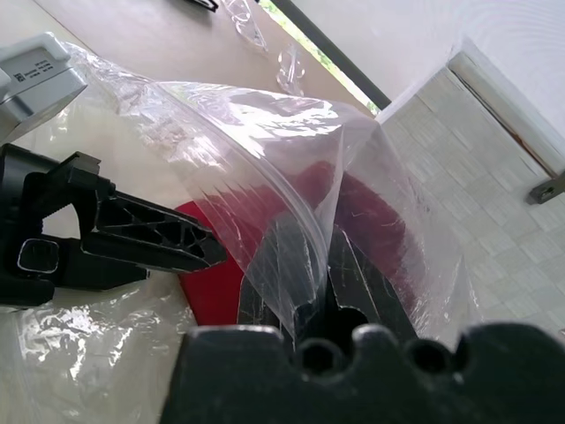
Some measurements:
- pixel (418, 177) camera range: 11.8 inches
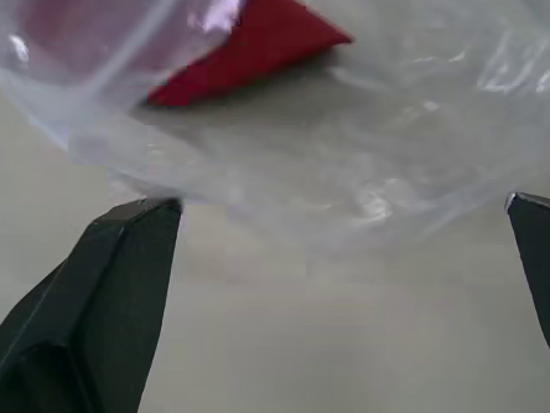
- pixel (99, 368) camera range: 2.6 inches
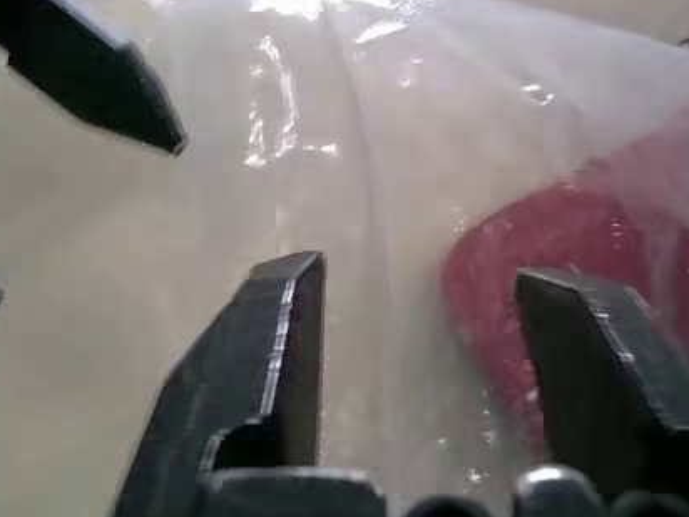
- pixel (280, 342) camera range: 2.9 inches
